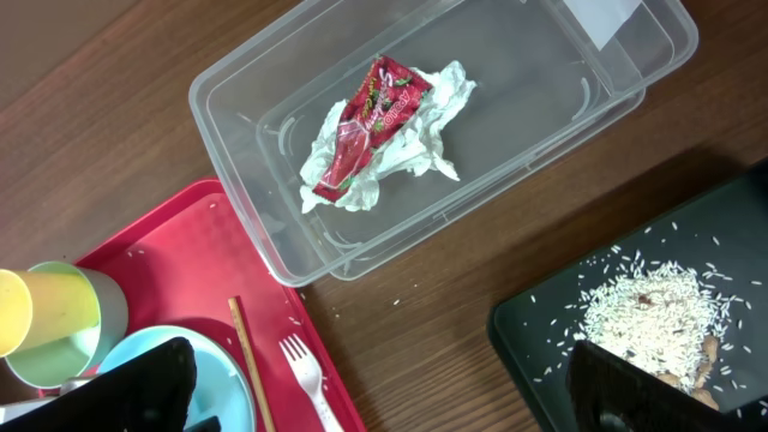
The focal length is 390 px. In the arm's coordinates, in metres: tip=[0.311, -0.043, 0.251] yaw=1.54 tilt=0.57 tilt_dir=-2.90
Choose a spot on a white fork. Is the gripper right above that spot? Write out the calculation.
White fork: pixel (305, 366)
Spot straight below the gripper: (431, 289)
Error right in the picture ≈ -0.115 m
Error up in the picture ≈ -0.073 m
Picture right, in the arm's axes = (cos(yaw), sin(yaw)) = (cos(1.54), sin(1.54)) = (0.031, 1.000)
Picture up, in the arm's axes = (-sin(yaw), cos(yaw)) = (-1.000, 0.031)
Move = error right × picture right + error up × picture up = -0.115 × (0.031, 1.000) + (-0.073) × (-1.000, 0.031) = (0.069, -0.117) m
New position = tip + move = (0.311, -0.043) + (0.069, -0.117) = (0.380, -0.160) m
Length of the move = √(0.069² + (-0.117)²) = 0.136 m
Lined up (within 0.02 m)? 0.136 ≥ 0.02, so no
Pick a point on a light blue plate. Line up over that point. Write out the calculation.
Light blue plate: pixel (222, 400)
Spot straight below the gripper: (431, 289)
Error right in the picture ≈ -0.200 m
Error up in the picture ≈ -0.110 m
Picture right, in the arm's axes = (cos(yaw), sin(yaw)) = (cos(1.54), sin(1.54)) = (0.031, 1.000)
Picture up, in the arm's axes = (-sin(yaw), cos(yaw)) = (-1.000, 0.031)
Move = error right × picture right + error up × picture up = -0.200 × (0.031, 1.000) + (-0.110) × (-1.000, 0.031) = (0.104, -0.203) m
New position = tip + move = (0.311, -0.043) + (0.104, -0.203) = (0.415, -0.246) m
Length of the move = √(0.104² + (-0.203)²) = 0.228 m
Lined up before moving (within 0.02 m)? 0.228 ≥ 0.02, so no
